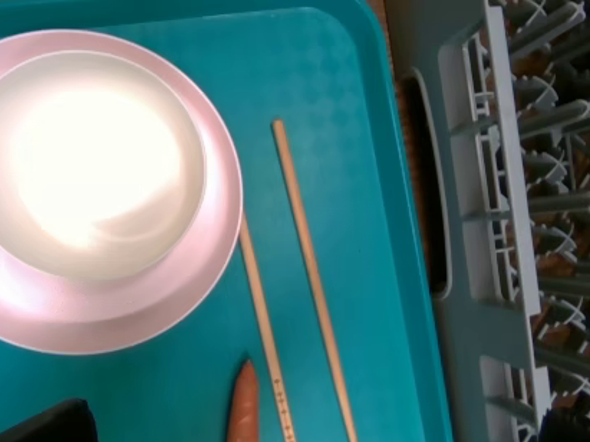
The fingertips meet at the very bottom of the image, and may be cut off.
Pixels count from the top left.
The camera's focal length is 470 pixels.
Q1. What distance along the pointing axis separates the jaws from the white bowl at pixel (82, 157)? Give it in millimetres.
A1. 209 millimetres

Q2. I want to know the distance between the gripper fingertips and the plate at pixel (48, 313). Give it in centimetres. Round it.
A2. 25 centimetres

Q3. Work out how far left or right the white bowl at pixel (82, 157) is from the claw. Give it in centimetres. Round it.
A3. Left by 14 centimetres

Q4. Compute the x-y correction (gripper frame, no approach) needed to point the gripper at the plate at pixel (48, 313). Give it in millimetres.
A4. Left by 162 millimetres and down by 80 millimetres

